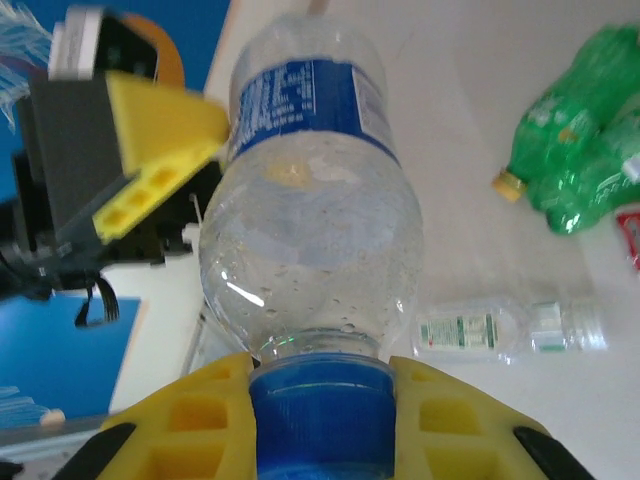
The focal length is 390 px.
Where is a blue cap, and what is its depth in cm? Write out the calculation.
Position in the image: (323, 405)
Endpoints: (255, 416), (394, 416)
Apparent span = 394 − 255 = 139 px
Real span ≈ 2.5 cm
Distance = focal length × real span ÷ apparent span = 390 × 2.5 ÷ 139 = 7.0 cm
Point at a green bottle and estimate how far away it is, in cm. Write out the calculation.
Position in the image: (585, 99)
Endpoints: (547, 90), (594, 134)
Apparent span = √((594 − 547)² + (134 − 90)²) = 64 px
Real span ≈ 5.5 cm
Distance = focal length × real span ÷ apparent span = 390 × 5.5 ÷ 64 = 33.5 cm
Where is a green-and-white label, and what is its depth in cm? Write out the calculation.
Position in the image: (465, 332)
Endpoints: (421, 331), (497, 331)
Apparent span = 497 − 421 = 76 px
Real span ≈ 6.9 cm
Distance = focal length × real span ÷ apparent span = 390 × 6.9 ÷ 76 = 35.4 cm
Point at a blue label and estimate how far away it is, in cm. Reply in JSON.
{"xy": [318, 95], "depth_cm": 10.2}
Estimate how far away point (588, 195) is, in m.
0.314
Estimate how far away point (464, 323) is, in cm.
35.8
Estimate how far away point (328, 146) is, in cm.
9.4
